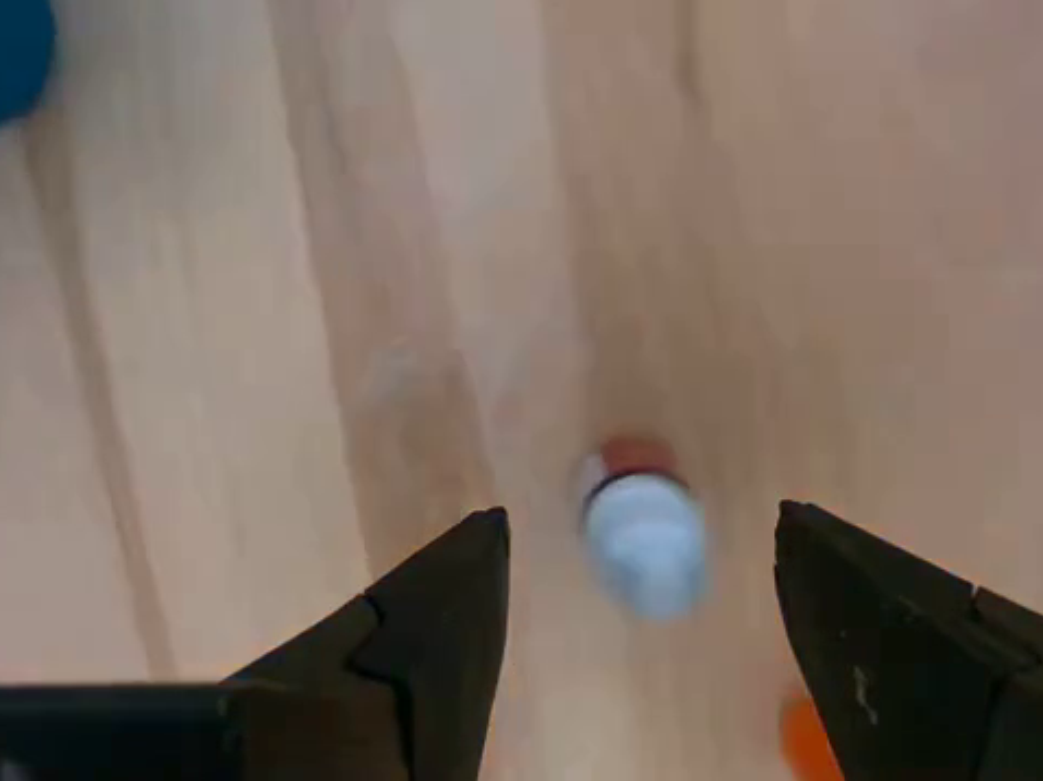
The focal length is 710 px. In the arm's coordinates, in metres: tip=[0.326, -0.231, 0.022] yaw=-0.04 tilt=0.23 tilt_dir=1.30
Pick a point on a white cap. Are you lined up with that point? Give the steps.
White cap: pixel (644, 531)
Going straight down, the gripper lands at: (636, 523)
Offset right in the picture: about 0.001 m
Offset up in the picture: about 0.000 m
Picture right, in the arm's axes = (cos(yaw), sin(yaw)) = (cos(-0.04), sin(-0.04)) = (0.999, -0.040)
Picture up, in the arm's axes = (-sin(yaw), cos(yaw)) = (0.040, 0.999)
Move = offset right * picture right + offset up * picture up = 0.001 * (0.999, -0.040) + 0.000 * (0.040, 0.999) = (0.001, 0.000) m
New position = tip + move = (0.326, -0.231) + (0.001, 0.000) = (0.327, -0.231) m
Length of the move = sqrt(0.001^2 + 0.000^2) = 0.001 m
Lined up (within 0.02 m)? 0.001 < 0.02, so yes
